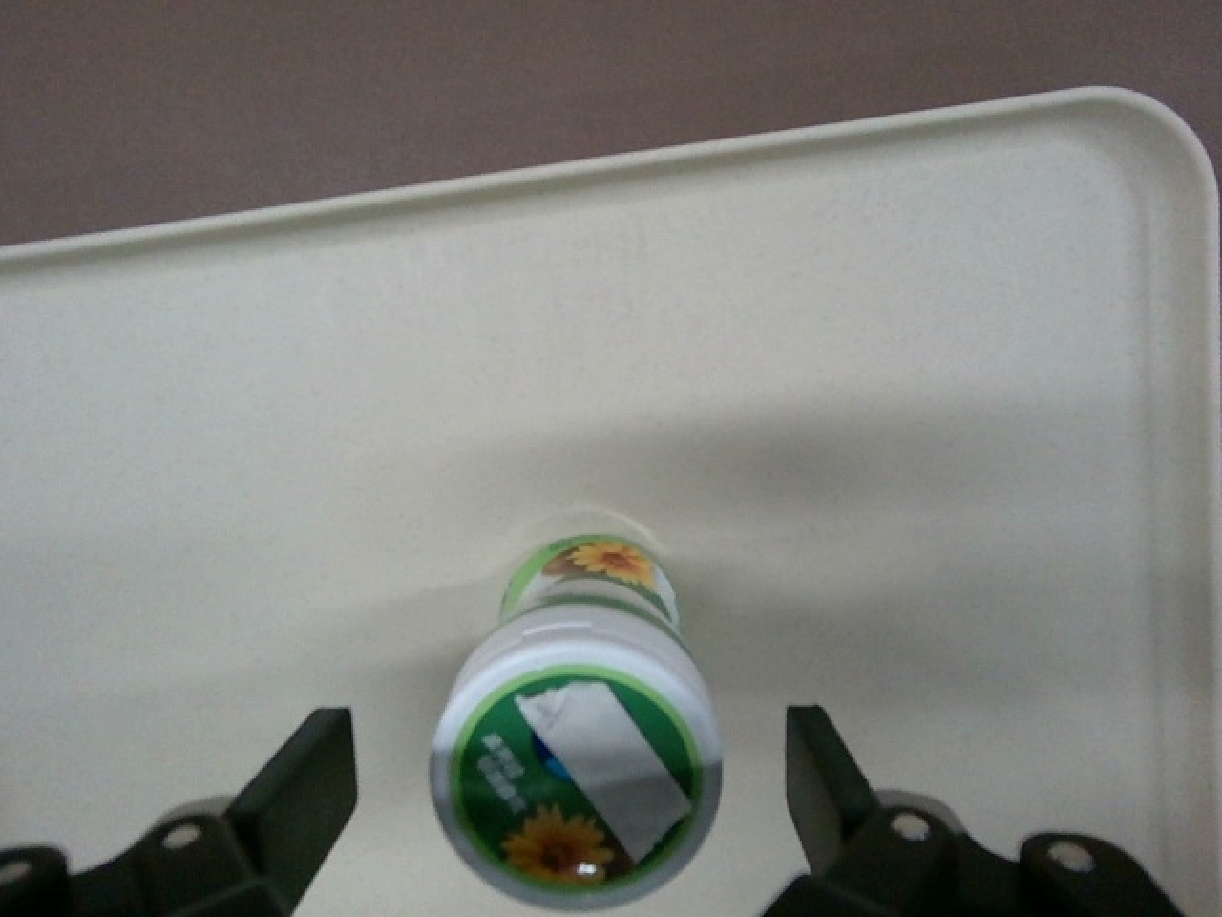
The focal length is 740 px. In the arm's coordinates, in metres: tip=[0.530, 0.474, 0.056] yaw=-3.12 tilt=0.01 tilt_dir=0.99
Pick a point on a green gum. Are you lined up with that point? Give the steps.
Green gum: pixel (579, 767)
Going straight down, the gripper lands at: (573, 712)
Offset right in the image ≈ 0.003 m
Offset up in the image ≈ 0.002 m
Image right, in the arm's axes = (cos(yaw), sin(yaw)) = (cos(-3.12), sin(-3.12)) = (-1.000, -0.022)
Image up, in the arm's axes = (-sin(yaw), cos(yaw)) = (0.022, -1.000)
Move = offset right × image right + offset up × image up = 0.003 × (-1.000, -0.022) + 0.002 × (0.022, -1.000) = (-0.003, -0.002) m
Goal = tip + move = (0.530, 0.474) + (-0.003, -0.002) = (0.527, 0.472) m
Length of the move = √((-0.003)² + (-0.002)²) = 0.004 m
Lined up (within 0.02 m)? 0.004 < 0.02, so yes
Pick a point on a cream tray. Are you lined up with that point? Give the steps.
Cream tray: pixel (915, 384)
Going straight down, the gripper lands at: (573, 712)
Offset right in the image ≈ 0.094 m
Offset up in the image ≈ 0.065 m
Image right, in the arm's axes = (cos(yaw), sin(yaw)) = (cos(-3.12), sin(-3.12)) = (-1.000, -0.022)
Image up, in the arm's axes = (-sin(yaw), cos(yaw)) = (0.022, -1.000)
Move = offset right × image right + offset up × image up = 0.094 × (-1.000, -0.022) + 0.065 × (0.022, -1.000) = (-0.093, -0.067) m
Goal = tip + move = (0.530, 0.474) + (-0.093, -0.067) = (0.437, 0.407) m
Length of the move = √((-0.093)² + (-0.067)²) = 0.115 m
Lined up (within 0.02 m)? 0.115 ≥ 0.02, so no
